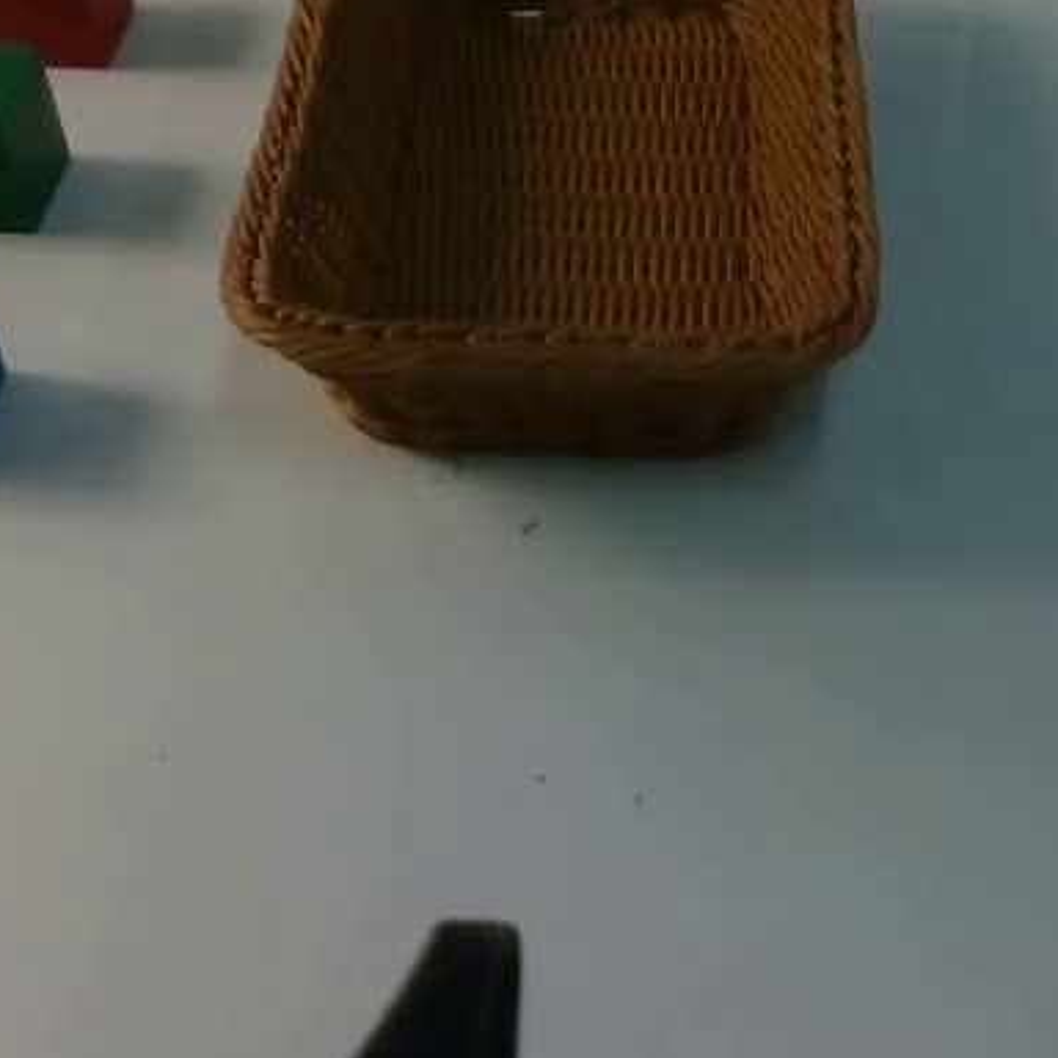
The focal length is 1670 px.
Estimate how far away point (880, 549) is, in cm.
51.7
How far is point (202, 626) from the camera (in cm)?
49.6
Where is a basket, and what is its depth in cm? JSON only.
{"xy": [566, 161], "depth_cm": 63.7}
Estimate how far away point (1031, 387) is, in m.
0.565
